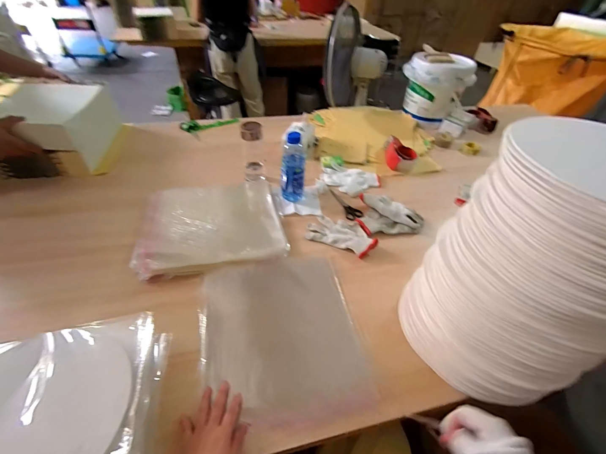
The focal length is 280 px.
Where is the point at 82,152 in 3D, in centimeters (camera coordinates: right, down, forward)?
(-69.3, -23.4, 89.5)

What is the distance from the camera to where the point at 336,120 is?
4.039 feet

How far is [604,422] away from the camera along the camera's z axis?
4.266 ft

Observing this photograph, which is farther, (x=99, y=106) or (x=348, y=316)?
(x=99, y=106)

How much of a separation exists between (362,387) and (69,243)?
0.707 metres

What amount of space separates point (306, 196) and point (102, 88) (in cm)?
80.0

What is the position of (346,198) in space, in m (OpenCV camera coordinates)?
(0.135, -0.089, 0.880)

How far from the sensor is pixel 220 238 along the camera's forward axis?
744 millimetres

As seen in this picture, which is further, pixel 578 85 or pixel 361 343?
pixel 578 85

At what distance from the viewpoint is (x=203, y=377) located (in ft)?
1.661

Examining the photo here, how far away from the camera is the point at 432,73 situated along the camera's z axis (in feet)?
3.738

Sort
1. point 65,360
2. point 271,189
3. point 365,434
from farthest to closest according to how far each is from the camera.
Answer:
point 271,189, point 365,434, point 65,360

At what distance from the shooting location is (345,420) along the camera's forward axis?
48.2 cm

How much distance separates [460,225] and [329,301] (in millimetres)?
314

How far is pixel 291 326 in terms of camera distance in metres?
0.594

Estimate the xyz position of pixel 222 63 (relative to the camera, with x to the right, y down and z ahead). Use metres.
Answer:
(-0.591, -1.198, 2.090)

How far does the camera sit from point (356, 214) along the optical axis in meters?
0.825

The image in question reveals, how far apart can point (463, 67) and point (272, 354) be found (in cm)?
123.7

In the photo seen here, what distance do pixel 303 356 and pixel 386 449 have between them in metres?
0.212

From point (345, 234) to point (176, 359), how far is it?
0.470 m

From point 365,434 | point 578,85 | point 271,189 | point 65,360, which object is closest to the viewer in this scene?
point 65,360

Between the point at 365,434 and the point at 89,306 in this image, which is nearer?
the point at 365,434

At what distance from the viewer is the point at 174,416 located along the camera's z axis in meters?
0.457
